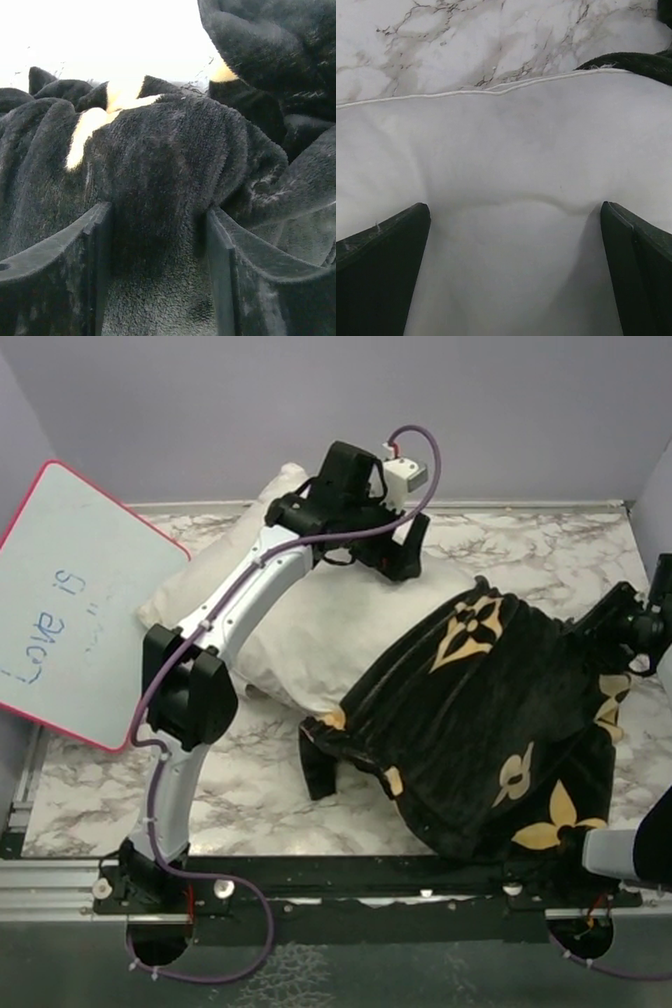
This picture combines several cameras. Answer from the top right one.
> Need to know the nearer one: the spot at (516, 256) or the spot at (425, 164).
Should be the spot at (516, 256).
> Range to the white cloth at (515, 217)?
About 6.0 inches from the camera.
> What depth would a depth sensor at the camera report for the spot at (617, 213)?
4.8 inches from the camera.
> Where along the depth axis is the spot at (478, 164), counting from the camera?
Looks like 6.5 inches.
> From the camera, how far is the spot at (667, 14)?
I'd estimate 14.7 inches.
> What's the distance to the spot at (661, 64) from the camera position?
The camera is 7.0 inches from the spot at (661, 64).
